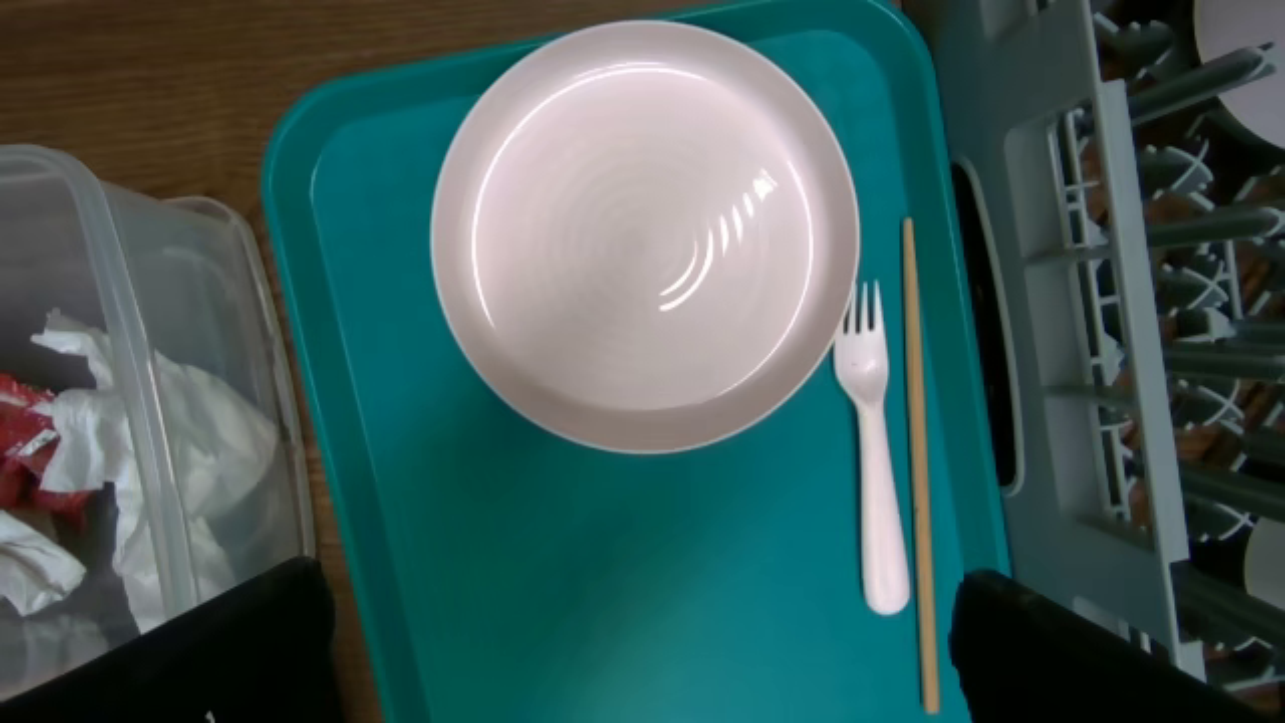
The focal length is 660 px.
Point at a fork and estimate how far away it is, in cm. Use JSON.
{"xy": [858, 342], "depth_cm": 30.2}
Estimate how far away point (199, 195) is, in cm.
29.9
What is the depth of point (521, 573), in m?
0.315
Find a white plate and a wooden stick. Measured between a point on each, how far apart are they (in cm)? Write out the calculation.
White plate: at (645, 203), depth ≈ 29.6 cm
Wooden stick: at (926, 599), depth ≈ 31.5 cm
Difference in the image plane ≈ 23.1 cm
Depth difference = 31.5 − 29.6 = 1.9 cm
Total distance = √(difference in the image plane² + depth difference²) = √(23.1² + 1.9²) = 23.2 cm
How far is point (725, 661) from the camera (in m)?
0.320
